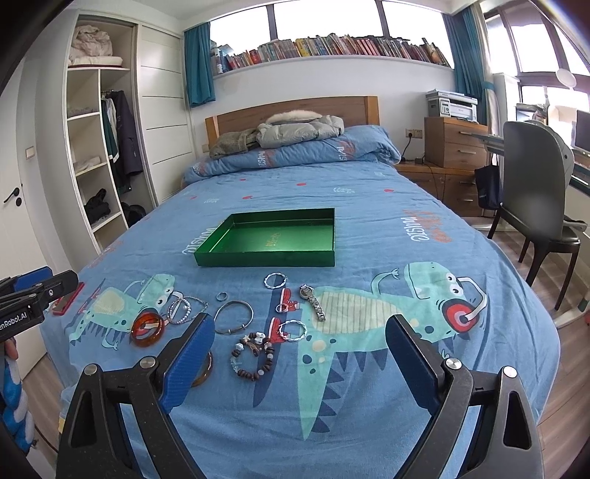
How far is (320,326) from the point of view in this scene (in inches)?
12.38

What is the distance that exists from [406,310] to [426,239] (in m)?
0.238

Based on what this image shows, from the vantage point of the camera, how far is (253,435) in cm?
19.1

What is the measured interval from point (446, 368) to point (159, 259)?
25.15 inches

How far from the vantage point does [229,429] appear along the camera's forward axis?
19.7cm

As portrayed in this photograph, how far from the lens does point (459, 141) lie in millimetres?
1334

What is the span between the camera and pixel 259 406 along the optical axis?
0.224 m

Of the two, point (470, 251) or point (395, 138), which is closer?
point (470, 251)

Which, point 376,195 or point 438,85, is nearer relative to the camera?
point 376,195

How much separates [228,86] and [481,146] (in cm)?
231.1

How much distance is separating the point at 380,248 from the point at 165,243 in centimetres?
60.6

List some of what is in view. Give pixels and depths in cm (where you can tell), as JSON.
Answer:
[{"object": "amber bangle", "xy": [148, 328]}, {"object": "watch", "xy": [312, 302], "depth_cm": 35.3}, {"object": "bead bracelet", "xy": [253, 356]}, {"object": "silver bangle", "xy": [233, 317]}, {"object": "empty green tray", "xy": [207, 258], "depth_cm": 45.8}, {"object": "pearl necklace", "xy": [184, 308]}]

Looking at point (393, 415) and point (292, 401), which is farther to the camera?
point (292, 401)

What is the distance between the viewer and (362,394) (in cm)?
21.8

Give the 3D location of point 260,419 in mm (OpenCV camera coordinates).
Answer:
(-47, 197, 209)

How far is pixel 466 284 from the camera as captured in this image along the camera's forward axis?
0.322 m

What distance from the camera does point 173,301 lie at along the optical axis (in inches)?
15.32

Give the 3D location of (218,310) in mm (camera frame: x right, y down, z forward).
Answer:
(-139, 99, 359)
